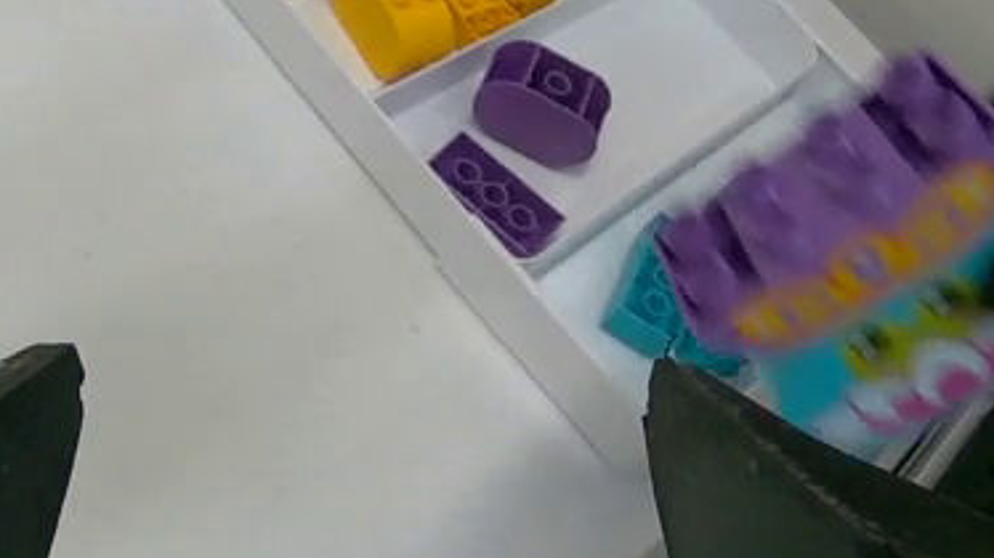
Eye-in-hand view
If a tape measure were stretched from the purple lego seen at (543, 104) to the yellow brick seen at (389, 6), which way would it unroll in the image, right or left?

left

If a finger tracing straight across the picture must touch the purple lego seen at (543, 104) before the yellow brick seen at (389, 6), does it start from the left or right?

right

If the photo is cropped starting at the upper edge, would the purple lego seen at (543, 104) be removed before the yellow brick seen at (389, 6)?

no

Zoomed in at the bottom of this image and scrolling up, which of the purple lego seen at (543, 104) or the yellow brick seen at (389, 6) comes into view first?

the purple lego

